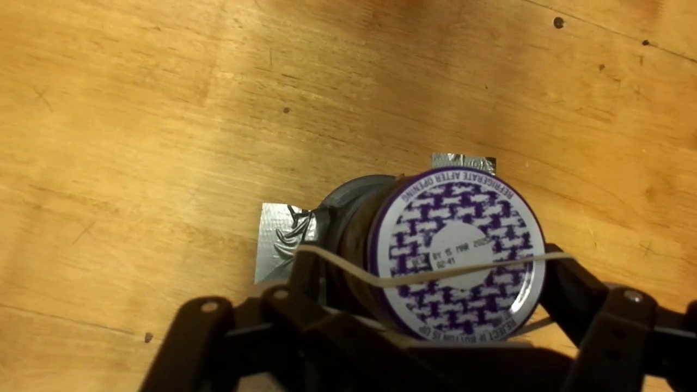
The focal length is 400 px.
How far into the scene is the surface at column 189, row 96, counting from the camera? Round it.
10 inches.
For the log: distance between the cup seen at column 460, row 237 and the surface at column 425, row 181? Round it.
1 inch.
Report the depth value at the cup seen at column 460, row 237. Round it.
6 inches.
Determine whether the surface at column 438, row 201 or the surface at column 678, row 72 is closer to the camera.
The surface at column 438, row 201.
